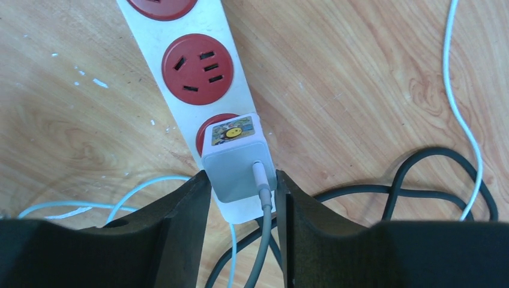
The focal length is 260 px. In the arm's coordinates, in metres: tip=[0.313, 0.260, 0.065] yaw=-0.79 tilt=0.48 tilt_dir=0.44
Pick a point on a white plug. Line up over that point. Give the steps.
White plug: at (235, 159)
Going straight down, the gripper lands at: (241, 176)
Error right in the picture ≈ -0.005 m
Error up in the picture ≈ 0.022 m
Picture right, in the arm's axes = (cos(yaw), sin(yaw)) = (cos(-0.79), sin(-0.79)) = (0.704, -0.710)
Picture up, in the arm's axes = (-sin(yaw), cos(yaw)) = (0.710, 0.704)
Move = error right × picture right + error up × picture up = -0.005 × (0.704, -0.710) + 0.022 × (0.710, 0.704) = (0.012, 0.019) m
New position = tip + move = (0.313, 0.260) + (0.012, 0.019) = (0.325, 0.279) m
Distance to move = √(0.012² + 0.019²) = 0.022 m
Lined up to begin with (within 0.02 m)? 0.022 ≥ 0.02, so no
